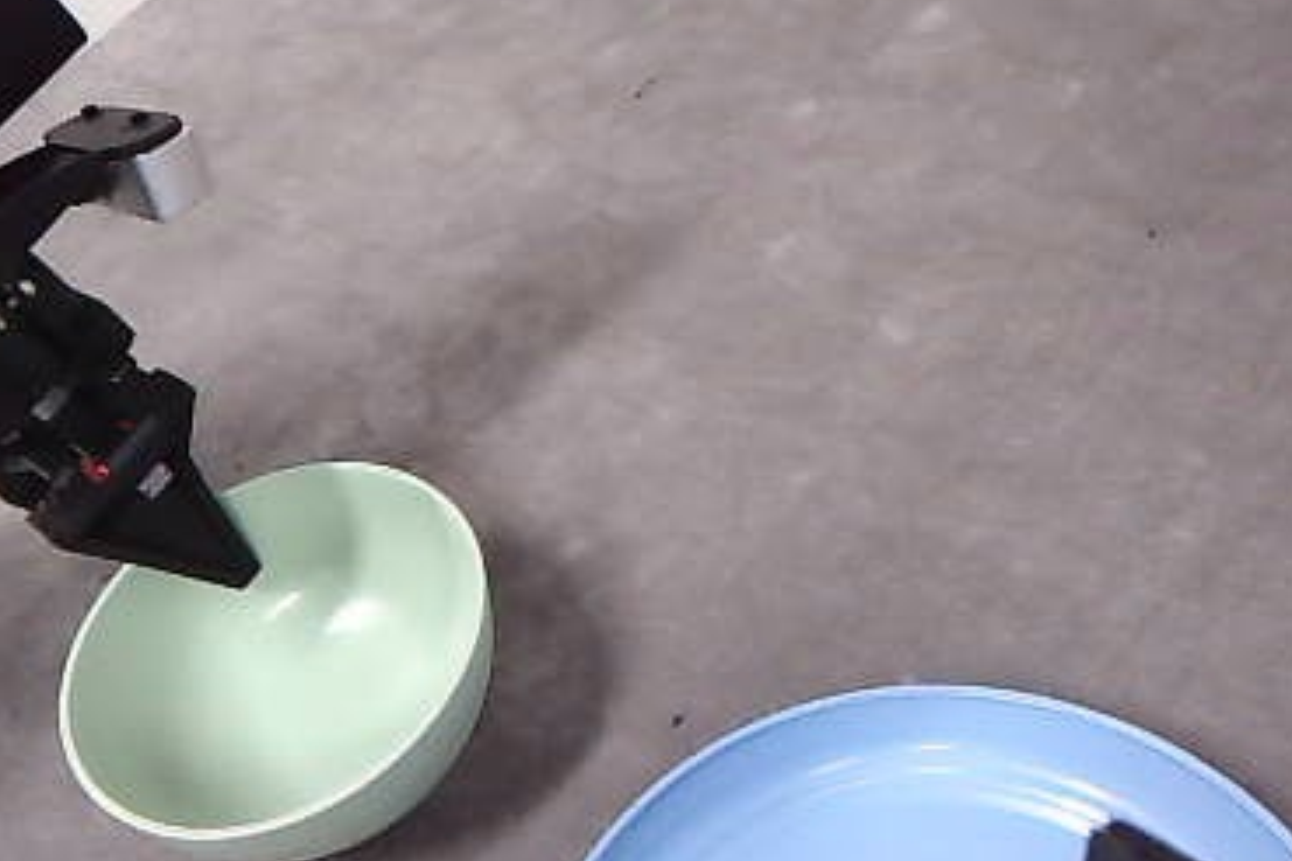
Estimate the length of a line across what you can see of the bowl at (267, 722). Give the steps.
Physical size: about 13.4 cm
Edge pixels: (107, 808), (473, 536)
Size in the image = sqrt((473 - 107)^2 + (808 - 536)^2) = 456 px
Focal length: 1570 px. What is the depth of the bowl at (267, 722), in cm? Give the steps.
Distance = focal length * physical size / size in the image = 1570 * 13.4 / 456 = 46.1 cm
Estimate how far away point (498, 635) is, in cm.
51.3
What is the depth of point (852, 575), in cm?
48.6
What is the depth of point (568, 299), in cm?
61.3
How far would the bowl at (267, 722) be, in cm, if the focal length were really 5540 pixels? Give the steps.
Distance = focal length * physical size / size in the image = 5540 * 13.4 / 456 = 162.8 cm
